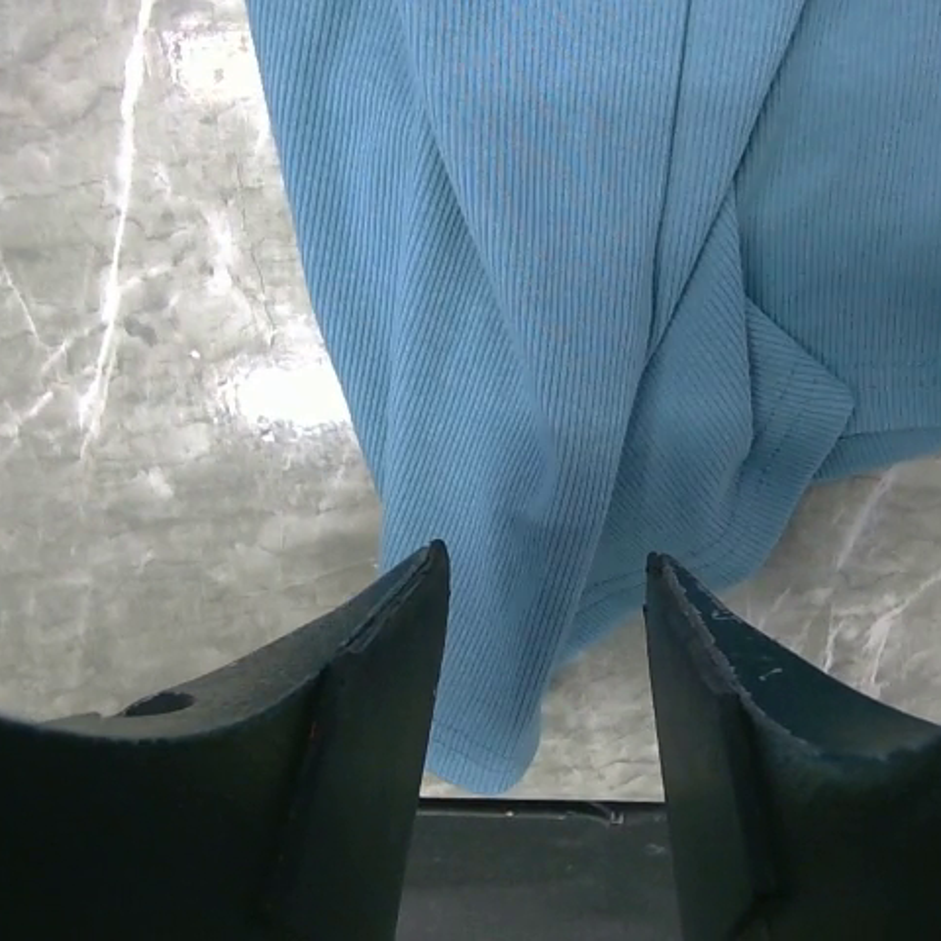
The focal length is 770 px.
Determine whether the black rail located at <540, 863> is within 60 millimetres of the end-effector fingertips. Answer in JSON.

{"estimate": false}

